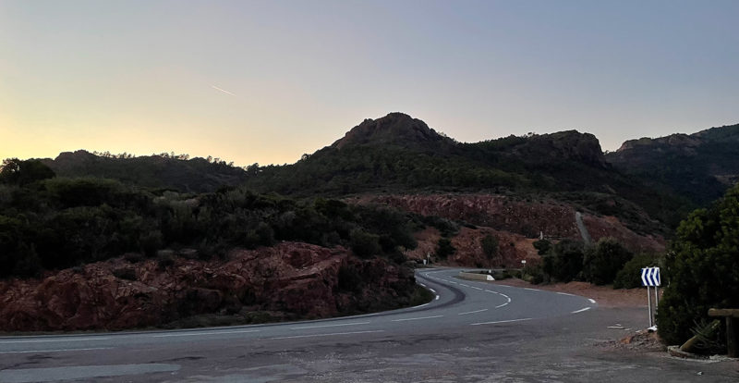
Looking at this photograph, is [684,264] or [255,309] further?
[255,309]

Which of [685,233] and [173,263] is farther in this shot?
[173,263]

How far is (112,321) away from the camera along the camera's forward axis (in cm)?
1541

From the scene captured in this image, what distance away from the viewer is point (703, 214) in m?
10.3

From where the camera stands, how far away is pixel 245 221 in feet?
72.0

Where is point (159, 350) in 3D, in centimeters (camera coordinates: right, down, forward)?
(-404, 305, 1052)

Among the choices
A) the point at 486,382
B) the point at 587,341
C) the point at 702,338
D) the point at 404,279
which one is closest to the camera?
the point at 486,382

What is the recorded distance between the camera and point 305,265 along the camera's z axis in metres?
20.4

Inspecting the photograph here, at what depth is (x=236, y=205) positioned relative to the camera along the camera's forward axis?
24.5m

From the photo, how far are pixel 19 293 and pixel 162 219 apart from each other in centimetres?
605

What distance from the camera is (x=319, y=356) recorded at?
9898 millimetres

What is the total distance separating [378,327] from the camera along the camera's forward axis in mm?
14664

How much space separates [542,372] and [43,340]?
1045 centimetres

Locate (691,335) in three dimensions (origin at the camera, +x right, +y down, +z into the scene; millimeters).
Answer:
(5751, 2566, 9781)

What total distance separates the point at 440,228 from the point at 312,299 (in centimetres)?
6057

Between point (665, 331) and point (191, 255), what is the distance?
14482 millimetres

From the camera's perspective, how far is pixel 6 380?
7609mm

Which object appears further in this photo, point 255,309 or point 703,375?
point 255,309

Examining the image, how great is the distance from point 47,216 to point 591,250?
28.3 meters

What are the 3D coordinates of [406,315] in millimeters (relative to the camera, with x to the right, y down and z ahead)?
(1241, 4120, 18156)

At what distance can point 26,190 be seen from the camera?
2184cm

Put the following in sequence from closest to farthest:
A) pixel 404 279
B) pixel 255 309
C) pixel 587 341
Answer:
pixel 587 341 → pixel 255 309 → pixel 404 279

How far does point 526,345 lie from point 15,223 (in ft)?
51.6
